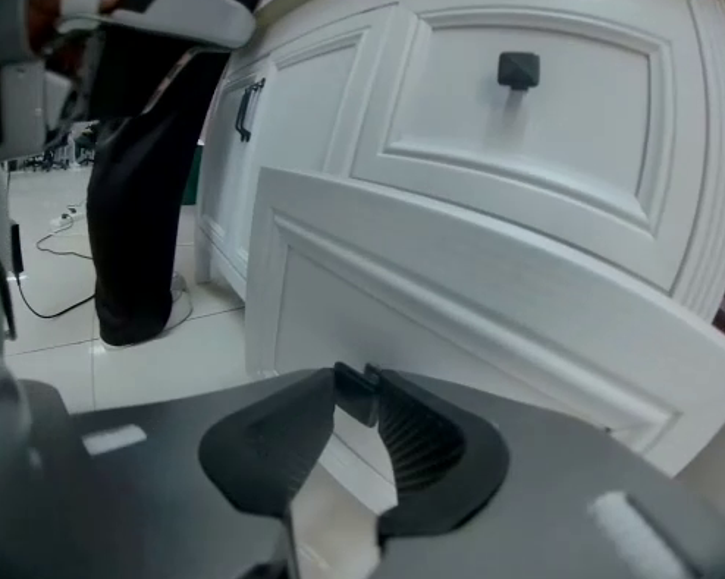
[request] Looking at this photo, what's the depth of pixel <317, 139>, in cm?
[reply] 23.1 centimetres
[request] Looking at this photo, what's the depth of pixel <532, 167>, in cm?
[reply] 11.8 centimetres
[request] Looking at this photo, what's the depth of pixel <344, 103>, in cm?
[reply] 19.2 centimetres
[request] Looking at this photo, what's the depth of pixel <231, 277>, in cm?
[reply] 48.5 centimetres
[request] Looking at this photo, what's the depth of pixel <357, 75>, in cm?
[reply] 17.2 centimetres
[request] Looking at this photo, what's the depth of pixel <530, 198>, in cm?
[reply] 12.4 centimetres
